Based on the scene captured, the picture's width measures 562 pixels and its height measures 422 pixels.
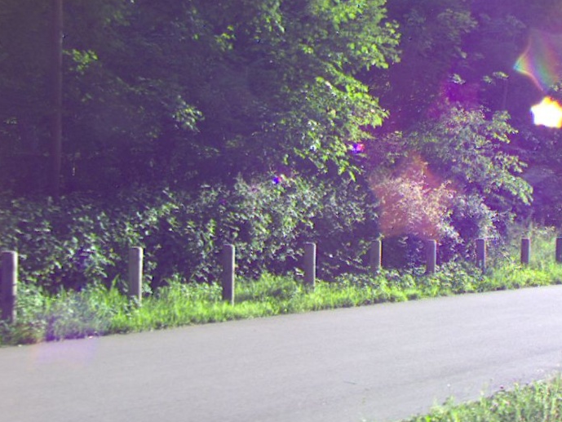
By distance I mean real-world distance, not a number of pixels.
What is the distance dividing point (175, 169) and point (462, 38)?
985 centimetres

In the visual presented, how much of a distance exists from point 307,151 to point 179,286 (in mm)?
5100

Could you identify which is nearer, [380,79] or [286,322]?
[286,322]

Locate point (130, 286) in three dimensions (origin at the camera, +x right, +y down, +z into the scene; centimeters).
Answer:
(-179, 86, 955)

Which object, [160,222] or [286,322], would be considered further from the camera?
[160,222]

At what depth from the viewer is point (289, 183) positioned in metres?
14.2

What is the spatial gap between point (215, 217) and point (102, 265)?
2149 mm

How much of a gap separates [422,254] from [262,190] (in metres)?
3.90

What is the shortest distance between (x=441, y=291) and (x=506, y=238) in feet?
14.6

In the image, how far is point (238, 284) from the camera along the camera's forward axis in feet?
38.1

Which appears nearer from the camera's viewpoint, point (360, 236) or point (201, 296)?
point (201, 296)

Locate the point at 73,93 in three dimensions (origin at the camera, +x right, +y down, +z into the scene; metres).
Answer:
(-3.48, -1.90, 13.25)

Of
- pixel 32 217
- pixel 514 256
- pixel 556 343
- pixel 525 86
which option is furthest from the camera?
pixel 525 86

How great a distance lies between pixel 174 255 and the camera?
37.1ft

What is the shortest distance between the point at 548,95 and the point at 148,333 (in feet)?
64.2

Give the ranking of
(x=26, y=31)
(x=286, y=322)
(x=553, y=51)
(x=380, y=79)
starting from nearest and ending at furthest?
(x=286, y=322), (x=26, y=31), (x=380, y=79), (x=553, y=51)

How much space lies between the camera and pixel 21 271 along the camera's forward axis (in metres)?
9.79

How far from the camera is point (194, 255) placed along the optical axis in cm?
1114

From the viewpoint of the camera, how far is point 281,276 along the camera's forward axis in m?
12.3

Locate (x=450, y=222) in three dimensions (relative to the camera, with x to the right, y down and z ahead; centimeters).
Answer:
(323, 22, 1616)

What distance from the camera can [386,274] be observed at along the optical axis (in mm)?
14026

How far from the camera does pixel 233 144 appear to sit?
13817mm

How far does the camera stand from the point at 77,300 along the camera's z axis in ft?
30.2
